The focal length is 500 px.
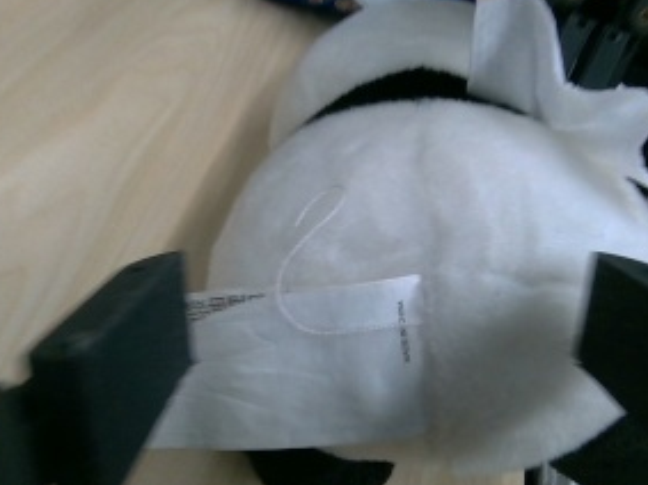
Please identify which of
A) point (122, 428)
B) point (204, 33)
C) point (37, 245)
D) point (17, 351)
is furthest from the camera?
point (204, 33)

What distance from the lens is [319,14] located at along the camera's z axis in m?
0.35

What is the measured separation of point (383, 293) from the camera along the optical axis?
0.406 feet

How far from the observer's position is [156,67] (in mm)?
267

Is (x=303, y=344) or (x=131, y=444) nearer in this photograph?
(x=131, y=444)

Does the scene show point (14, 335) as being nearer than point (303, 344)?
No

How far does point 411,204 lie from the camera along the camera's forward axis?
13.2 centimetres

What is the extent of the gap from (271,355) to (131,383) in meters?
0.06

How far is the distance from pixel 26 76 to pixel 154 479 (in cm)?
18.8

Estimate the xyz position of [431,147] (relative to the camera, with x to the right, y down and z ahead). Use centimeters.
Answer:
(3.0, -2.6, 13.8)

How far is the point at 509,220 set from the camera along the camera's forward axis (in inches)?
4.95

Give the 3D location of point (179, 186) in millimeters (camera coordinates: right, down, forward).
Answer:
(-68, -27, 237)

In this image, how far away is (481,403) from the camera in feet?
0.41

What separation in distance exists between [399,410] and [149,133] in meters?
0.18

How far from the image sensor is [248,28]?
311 mm

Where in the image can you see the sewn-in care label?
(303,367)

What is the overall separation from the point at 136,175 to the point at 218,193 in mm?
38

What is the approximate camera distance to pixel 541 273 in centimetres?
11.9
